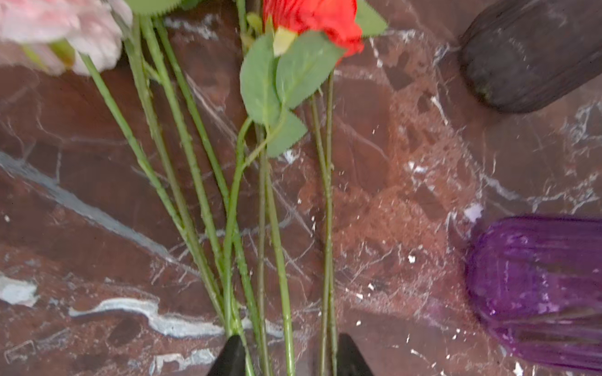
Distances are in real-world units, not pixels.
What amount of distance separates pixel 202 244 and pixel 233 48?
0.139 meters

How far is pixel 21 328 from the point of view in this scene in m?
0.164

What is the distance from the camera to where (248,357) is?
0.632 ft

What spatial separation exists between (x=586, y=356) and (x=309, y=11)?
0.856 feet

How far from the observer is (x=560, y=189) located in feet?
1.059

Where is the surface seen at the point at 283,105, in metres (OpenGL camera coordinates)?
(-0.011, 0.050, -0.195)

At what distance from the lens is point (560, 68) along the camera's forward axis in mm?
250

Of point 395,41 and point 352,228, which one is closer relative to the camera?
point 352,228

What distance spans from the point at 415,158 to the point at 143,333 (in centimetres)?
23.6

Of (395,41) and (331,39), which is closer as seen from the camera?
(331,39)

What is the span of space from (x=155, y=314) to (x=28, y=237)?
0.083 meters

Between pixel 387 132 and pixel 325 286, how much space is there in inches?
5.20

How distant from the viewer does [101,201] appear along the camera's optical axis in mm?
186

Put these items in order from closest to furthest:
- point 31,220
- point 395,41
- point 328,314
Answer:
point 31,220 → point 328,314 → point 395,41

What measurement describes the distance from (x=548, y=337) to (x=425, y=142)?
0.154 metres

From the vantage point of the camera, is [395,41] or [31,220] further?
[395,41]

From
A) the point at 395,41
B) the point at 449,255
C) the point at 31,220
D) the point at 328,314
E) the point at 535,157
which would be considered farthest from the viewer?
the point at 535,157

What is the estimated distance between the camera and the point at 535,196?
1.016 ft

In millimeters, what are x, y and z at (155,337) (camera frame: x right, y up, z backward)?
(-87, -83, -184)

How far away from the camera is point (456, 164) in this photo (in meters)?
0.283

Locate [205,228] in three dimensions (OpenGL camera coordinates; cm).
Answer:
(-5.7, -2.2, -18.2)

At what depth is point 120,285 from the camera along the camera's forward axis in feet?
0.597

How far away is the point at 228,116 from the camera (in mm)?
221
